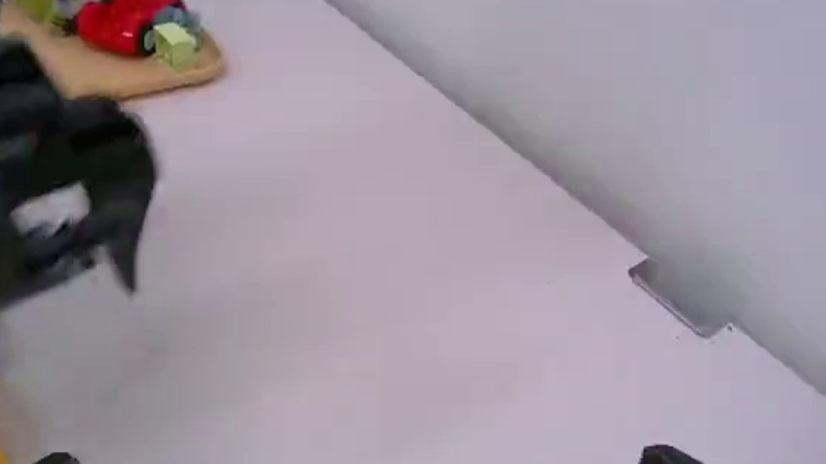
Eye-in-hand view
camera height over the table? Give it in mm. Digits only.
270
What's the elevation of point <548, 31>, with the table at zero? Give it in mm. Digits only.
84
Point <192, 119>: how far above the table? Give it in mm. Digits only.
0
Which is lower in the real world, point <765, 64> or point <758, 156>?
point <758, 156>
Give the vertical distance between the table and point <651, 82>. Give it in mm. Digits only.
92
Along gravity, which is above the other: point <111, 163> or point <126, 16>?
point <111, 163>
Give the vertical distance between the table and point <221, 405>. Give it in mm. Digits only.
0
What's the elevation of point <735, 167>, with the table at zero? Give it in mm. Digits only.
75
